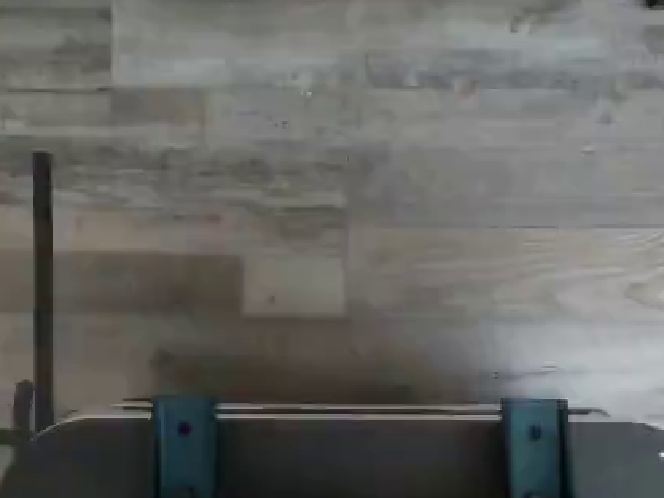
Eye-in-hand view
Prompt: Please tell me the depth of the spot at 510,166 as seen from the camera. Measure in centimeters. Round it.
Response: Approximately 100 cm.

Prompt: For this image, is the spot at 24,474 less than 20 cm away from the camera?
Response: No.

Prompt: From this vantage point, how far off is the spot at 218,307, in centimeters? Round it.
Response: Approximately 99 cm.

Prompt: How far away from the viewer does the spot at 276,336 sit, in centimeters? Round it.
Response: Approximately 99 cm.

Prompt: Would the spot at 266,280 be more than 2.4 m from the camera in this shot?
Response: No.

